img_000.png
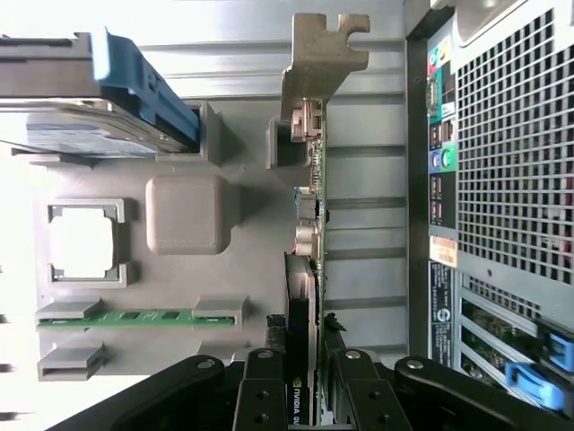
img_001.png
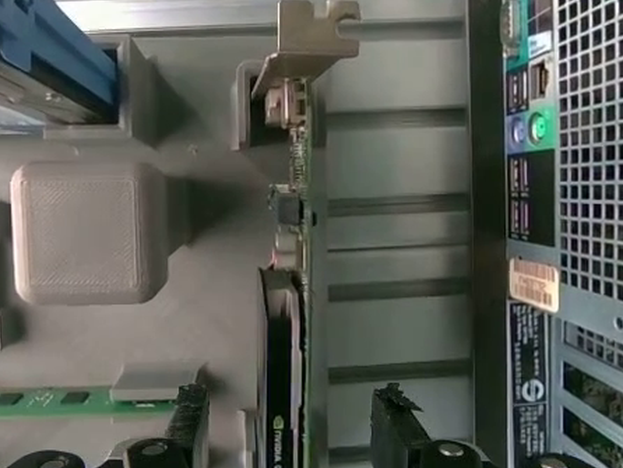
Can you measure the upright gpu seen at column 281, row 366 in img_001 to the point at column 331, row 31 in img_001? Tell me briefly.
About 10.3 cm.
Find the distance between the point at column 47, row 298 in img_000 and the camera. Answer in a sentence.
It's 26.6 cm away.
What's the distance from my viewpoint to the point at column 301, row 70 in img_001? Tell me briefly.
14.9 cm from the camera.
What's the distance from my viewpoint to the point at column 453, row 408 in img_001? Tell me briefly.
Maybe 27.0 cm.
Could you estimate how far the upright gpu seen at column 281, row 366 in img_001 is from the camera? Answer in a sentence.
The depth is 17.7 cm.
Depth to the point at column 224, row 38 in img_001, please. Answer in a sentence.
I'd estimate 24.4 cm.
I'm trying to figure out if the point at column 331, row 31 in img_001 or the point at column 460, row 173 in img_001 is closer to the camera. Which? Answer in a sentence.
That's the point at column 331, row 31 in img_001.
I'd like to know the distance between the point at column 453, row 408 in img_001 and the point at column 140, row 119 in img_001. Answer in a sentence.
I get 19.6 cm.
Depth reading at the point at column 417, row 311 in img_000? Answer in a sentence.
The depth is 26.8 cm.
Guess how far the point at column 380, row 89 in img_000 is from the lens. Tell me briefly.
Roughly 27.0 cm.
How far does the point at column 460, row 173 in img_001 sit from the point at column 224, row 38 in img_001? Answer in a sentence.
They're about 12.5 cm apart.
